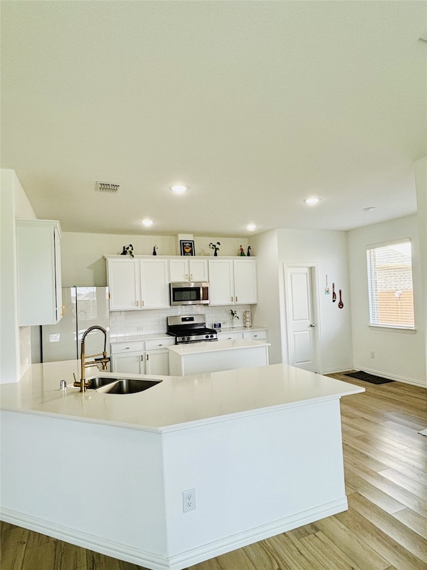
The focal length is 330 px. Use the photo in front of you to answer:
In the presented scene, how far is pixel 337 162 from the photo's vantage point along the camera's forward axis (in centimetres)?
278

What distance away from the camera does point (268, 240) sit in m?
5.80

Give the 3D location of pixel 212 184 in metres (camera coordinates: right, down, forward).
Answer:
(-0.01, -0.98, 3.21)

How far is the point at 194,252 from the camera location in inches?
231

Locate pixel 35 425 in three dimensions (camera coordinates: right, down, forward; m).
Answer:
(-1.13, 0.89, 2.09)

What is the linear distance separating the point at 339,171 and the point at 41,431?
3.10 meters

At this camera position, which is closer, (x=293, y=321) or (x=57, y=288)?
(x=57, y=288)

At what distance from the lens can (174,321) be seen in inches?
225

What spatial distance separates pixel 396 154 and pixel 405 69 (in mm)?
1161

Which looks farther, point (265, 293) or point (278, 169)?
point (265, 293)

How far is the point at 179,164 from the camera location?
8.76ft

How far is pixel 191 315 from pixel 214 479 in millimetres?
4092

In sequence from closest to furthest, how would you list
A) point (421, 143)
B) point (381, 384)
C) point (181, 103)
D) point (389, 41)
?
point (389, 41) → point (181, 103) → point (421, 143) → point (381, 384)

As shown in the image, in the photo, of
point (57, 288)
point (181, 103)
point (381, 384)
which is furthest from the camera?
point (381, 384)

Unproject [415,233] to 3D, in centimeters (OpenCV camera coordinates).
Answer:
(299, -76, 486)

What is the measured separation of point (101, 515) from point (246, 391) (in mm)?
1129

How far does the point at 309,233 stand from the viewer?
5855 mm

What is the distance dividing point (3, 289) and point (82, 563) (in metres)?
1.90

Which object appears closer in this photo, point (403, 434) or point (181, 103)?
point (181, 103)

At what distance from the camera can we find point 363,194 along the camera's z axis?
12.3ft

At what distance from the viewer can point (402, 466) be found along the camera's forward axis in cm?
276

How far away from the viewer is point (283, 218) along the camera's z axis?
4.84 metres

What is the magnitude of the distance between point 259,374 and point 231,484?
3.02 ft
